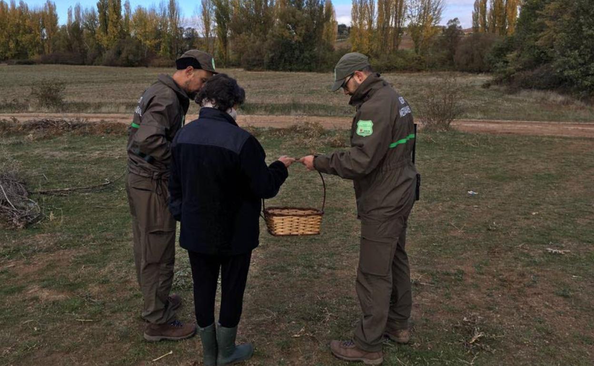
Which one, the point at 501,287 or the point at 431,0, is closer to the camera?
the point at 501,287

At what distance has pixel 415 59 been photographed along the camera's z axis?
56719mm

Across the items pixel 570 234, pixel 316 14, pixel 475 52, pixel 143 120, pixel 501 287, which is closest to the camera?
pixel 143 120

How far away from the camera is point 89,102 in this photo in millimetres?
26344

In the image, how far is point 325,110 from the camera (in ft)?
76.7

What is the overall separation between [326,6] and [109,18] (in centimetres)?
3408

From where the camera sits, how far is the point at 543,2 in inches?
1213

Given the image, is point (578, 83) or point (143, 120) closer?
point (143, 120)

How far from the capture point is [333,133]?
1454 centimetres

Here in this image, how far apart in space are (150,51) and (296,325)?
239 ft

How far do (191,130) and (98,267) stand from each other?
2942mm

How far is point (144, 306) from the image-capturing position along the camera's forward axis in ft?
11.7

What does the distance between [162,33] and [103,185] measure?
6718 centimetres

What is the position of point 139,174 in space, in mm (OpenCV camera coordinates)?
(-1136, -64, 3375)

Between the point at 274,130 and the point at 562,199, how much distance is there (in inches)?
356

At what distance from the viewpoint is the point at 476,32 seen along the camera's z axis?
58.8 metres

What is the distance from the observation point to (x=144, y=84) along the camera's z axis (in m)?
43.6

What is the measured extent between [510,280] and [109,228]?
4.85 metres

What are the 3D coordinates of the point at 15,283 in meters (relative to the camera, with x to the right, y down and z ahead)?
(-2.71, 0.97, 4.50)

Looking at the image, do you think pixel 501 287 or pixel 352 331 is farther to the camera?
pixel 501 287

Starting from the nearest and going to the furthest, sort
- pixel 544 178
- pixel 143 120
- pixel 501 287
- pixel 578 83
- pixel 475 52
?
pixel 143 120 → pixel 501 287 → pixel 544 178 → pixel 578 83 → pixel 475 52

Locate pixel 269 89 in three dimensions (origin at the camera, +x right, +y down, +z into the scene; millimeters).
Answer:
(-2321, -7838, 38969)

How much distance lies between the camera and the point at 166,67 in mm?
66250
